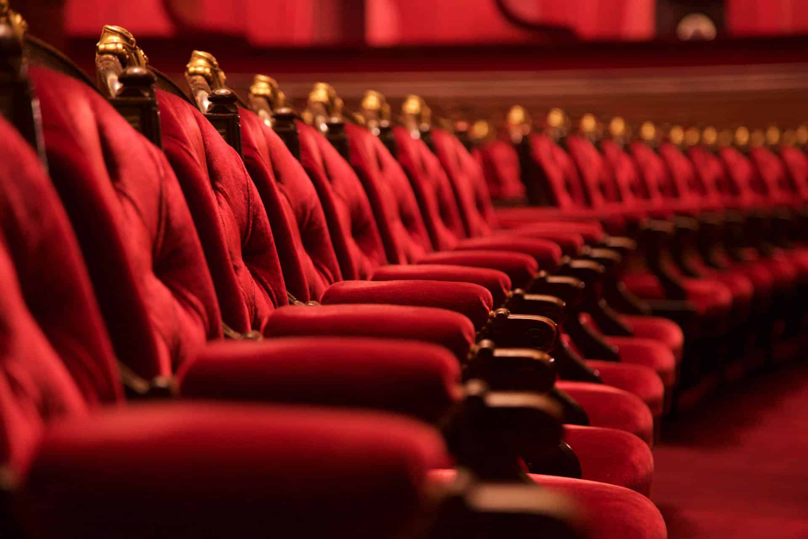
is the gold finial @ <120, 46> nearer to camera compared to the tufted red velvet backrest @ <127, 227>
no
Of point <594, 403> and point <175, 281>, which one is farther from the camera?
It's point <594, 403>.
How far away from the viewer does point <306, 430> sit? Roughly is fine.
Around 1.1 meters.
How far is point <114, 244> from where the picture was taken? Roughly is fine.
About 1.4 meters.
